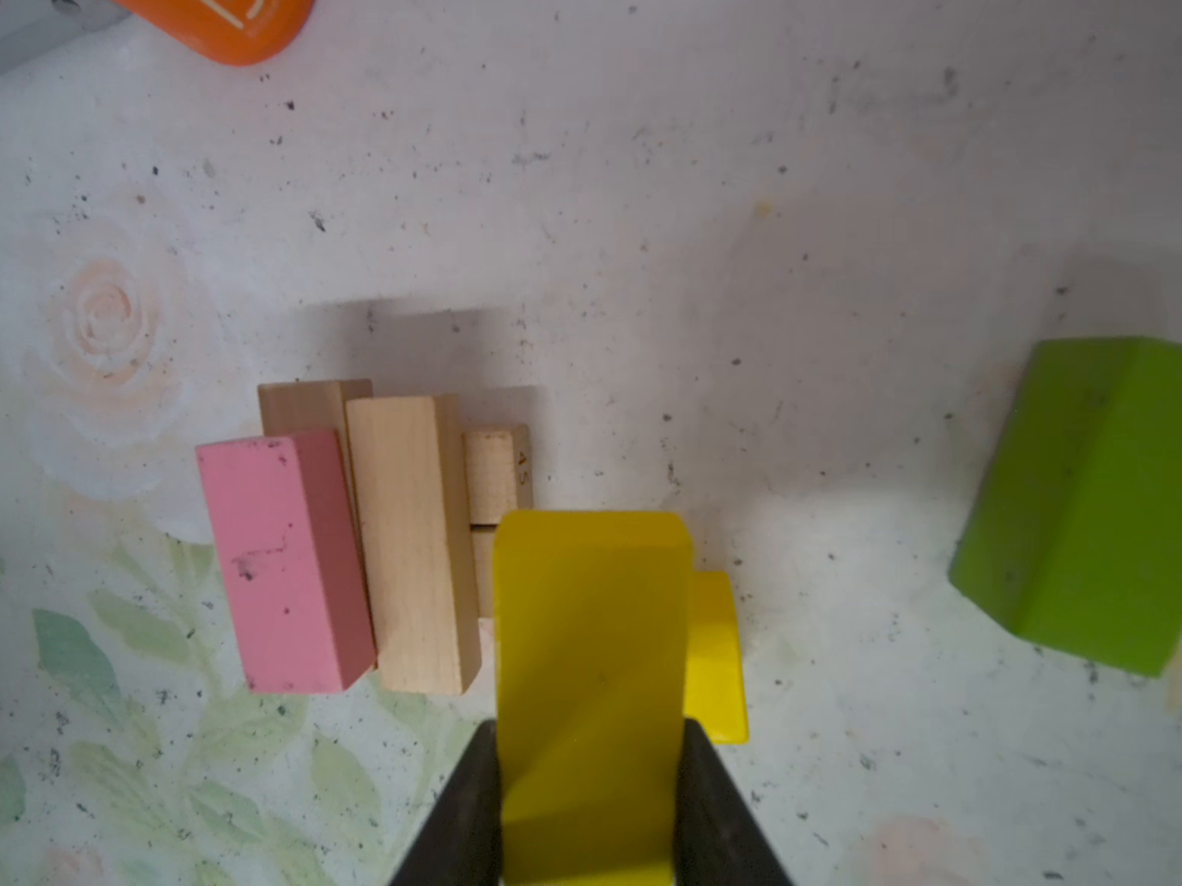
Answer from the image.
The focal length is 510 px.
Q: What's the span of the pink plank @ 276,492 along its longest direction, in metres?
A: 0.060 metres
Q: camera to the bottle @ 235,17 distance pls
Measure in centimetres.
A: 12.9 centimetres
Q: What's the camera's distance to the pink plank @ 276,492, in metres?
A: 0.119 metres
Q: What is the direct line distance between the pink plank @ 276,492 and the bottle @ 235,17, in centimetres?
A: 11.4 centimetres
